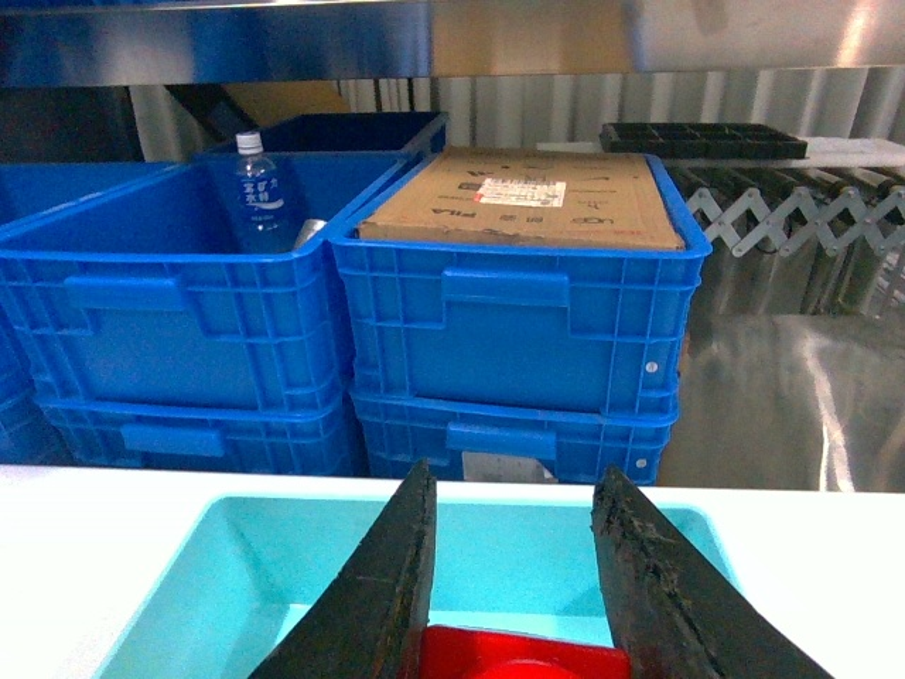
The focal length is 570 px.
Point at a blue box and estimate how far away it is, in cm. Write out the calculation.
Position in the image: (552, 328)
Endpoints: (348, 299), (697, 284)
Span in the image = √((697 - 348)² + (299 - 284)²) = 349 px
Physical span ≈ 29.6 cm
Distance = focal length · physical span / span in the image = 570 · 29.6 / 349 = 48.3 cm
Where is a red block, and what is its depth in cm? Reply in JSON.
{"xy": [454, 654], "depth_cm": 7.8}
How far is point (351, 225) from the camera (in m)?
0.526
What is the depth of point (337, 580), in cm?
7.1
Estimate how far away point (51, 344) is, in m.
0.531
